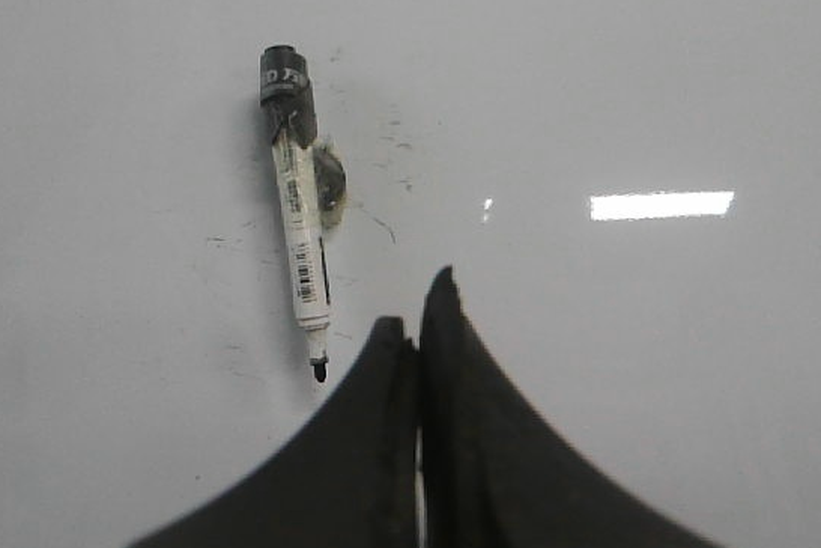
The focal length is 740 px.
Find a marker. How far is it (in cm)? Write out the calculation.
Pixel: (284, 83)
Opposite edges: (279, 45), (323, 380)
Size in the image = √((323 − 279)² + (380 − 45)²) = 338 px
Real size ≈ 13.3 cm
Depth = focal length × real size / size in the image = 740 × 13.3 / 338 = 29.1 cm
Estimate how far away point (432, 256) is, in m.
0.327
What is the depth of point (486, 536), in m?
0.066
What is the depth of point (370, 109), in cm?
33.7
